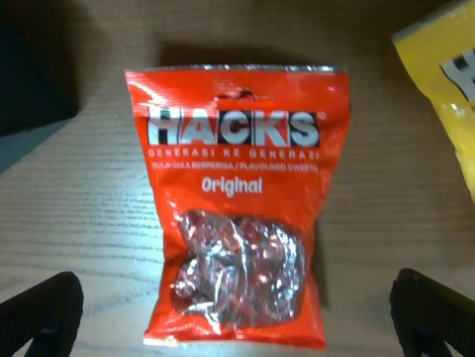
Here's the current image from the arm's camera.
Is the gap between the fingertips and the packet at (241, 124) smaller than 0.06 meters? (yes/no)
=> no
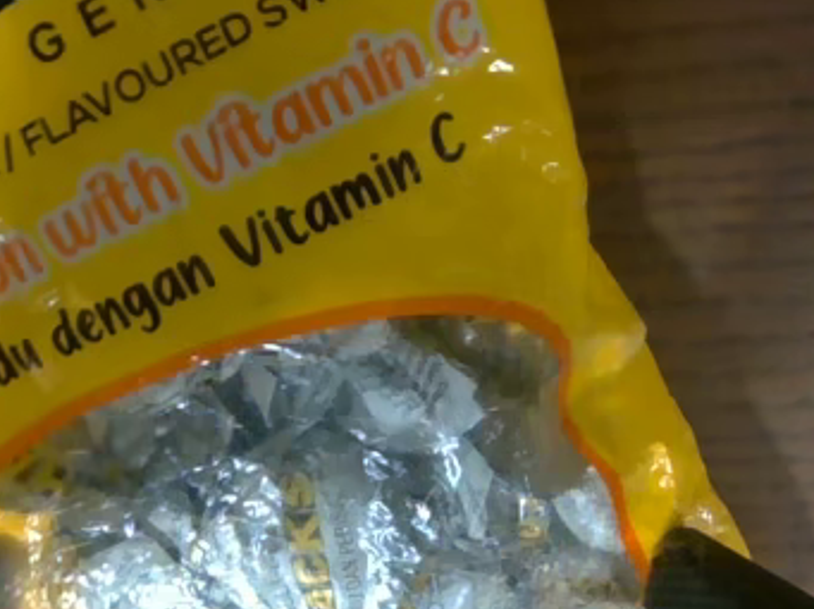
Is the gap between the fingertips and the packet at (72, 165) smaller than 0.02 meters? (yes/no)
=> no
